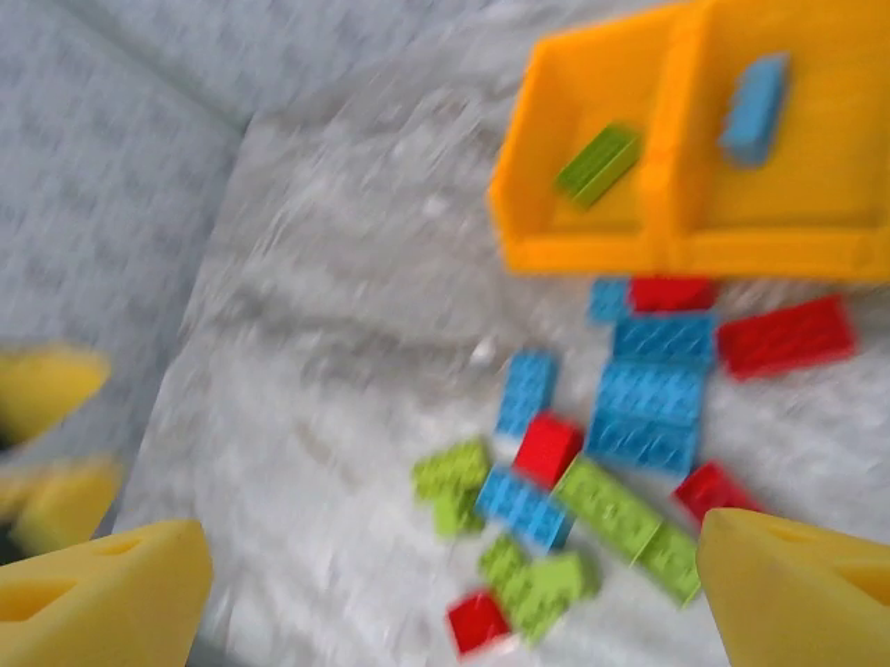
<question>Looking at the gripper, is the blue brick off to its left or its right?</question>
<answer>Right</answer>
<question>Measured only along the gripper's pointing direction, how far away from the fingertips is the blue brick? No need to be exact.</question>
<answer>About 308 millimetres</answer>
